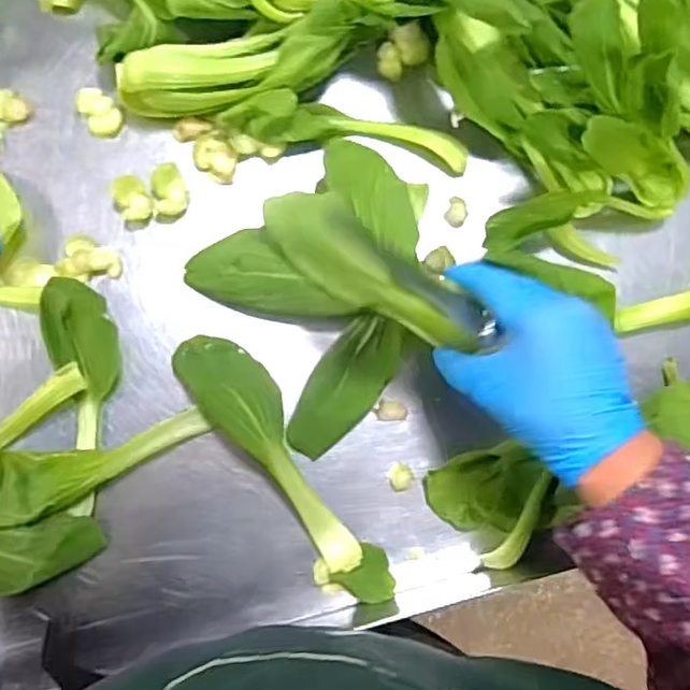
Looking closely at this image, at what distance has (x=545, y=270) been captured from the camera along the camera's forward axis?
459 mm

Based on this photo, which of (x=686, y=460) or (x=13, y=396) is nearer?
(x=686, y=460)

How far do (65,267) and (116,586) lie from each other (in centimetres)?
20.5

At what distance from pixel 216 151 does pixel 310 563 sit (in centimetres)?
28.2

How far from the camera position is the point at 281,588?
43.4cm

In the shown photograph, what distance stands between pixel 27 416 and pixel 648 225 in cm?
44.7

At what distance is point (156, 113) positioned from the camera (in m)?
0.46

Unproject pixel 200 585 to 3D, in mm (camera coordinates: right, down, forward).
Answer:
(-91, 152, 427)

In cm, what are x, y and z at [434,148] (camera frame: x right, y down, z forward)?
(6.4, -14.0, 48.1)

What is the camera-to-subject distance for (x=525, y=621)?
126.6 cm

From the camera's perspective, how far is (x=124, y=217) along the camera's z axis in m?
0.45

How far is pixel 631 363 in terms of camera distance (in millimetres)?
491

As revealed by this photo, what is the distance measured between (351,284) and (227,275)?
0.08 meters

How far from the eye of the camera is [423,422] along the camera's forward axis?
0.46 m

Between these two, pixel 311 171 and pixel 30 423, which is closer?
pixel 30 423

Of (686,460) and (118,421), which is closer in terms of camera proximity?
(686,460)

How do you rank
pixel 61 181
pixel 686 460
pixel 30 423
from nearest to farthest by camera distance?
pixel 686 460 < pixel 30 423 < pixel 61 181

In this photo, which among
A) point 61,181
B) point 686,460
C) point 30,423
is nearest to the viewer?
point 686,460

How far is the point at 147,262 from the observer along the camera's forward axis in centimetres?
45.1

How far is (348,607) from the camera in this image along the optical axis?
436 millimetres

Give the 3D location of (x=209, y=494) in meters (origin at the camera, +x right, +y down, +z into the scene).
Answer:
(-0.088, 0.097, 0.435)

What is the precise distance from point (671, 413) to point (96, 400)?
379 mm

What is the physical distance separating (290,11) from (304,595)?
15.27 inches
